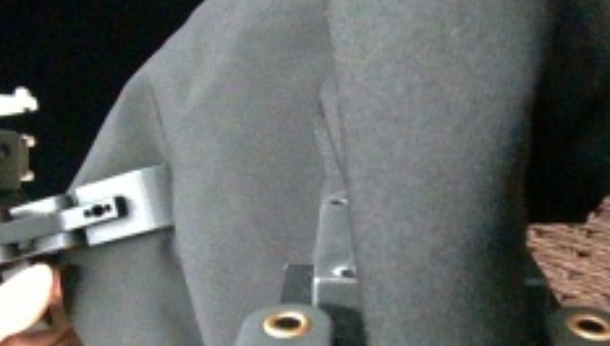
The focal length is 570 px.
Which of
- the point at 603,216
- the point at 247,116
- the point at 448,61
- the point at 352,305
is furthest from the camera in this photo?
the point at 603,216

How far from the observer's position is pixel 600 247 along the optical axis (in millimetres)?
254

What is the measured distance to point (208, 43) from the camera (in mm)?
207

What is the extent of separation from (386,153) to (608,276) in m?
0.228

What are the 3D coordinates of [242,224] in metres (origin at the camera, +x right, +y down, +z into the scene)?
(-0.021, 0.018, 0.198)

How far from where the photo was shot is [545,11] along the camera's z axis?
55 mm

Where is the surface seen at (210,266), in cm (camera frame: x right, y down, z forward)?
(-3.3, 3.3, 20.5)

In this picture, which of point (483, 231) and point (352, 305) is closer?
point (483, 231)

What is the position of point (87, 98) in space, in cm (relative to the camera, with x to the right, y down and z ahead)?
(-39.0, -13.4, 106.4)

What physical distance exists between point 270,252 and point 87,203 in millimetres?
81

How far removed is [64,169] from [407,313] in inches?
43.09

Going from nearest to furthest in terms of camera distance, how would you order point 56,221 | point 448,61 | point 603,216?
point 448,61 < point 56,221 < point 603,216

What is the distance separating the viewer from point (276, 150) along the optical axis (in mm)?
192

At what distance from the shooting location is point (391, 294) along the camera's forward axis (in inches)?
2.49

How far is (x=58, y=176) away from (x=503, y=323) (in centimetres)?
110.1

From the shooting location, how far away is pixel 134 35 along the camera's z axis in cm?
108.2

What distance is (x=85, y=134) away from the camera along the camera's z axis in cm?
107.1

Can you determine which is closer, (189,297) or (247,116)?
(247,116)

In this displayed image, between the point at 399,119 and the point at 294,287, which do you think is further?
the point at 294,287

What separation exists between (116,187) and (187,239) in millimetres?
38

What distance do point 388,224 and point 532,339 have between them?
0.094 ft

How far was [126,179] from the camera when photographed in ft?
0.736

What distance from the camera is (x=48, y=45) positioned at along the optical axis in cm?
102.1
